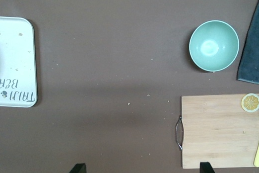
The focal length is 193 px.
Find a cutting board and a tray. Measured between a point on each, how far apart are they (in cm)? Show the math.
Cutting board: at (219, 130), depth ≈ 58.7 cm
Tray: at (14, 60), depth ≈ 57.4 cm
Difference across the image ≈ 66.0 cm
Depth difference = 58.7 - 57.4 = 1.3 cm
Straight-line distance = √(difference across the image² + depth difference²) = √(66.0² + 1.3²) = 66.0 cm
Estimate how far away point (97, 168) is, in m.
0.630
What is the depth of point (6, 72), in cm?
58.1
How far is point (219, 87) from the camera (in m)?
0.577
